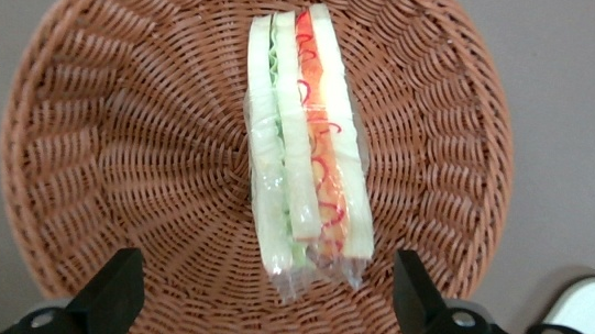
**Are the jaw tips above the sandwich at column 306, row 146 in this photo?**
No.

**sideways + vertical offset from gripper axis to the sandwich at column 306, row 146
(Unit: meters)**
Move the gripper 0.014 m right and 0.035 m up.

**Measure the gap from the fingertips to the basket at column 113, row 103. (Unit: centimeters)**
Approximately 17.4 cm.

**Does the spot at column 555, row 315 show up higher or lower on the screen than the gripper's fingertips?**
The spot at column 555, row 315 is lower in the photo.

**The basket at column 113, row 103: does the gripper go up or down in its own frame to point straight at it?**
In gripper coordinates, pointing straight at the basket at column 113, row 103 requires the gripper to move up.

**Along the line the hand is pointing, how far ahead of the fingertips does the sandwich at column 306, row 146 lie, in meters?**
That'd be 0.036 m.

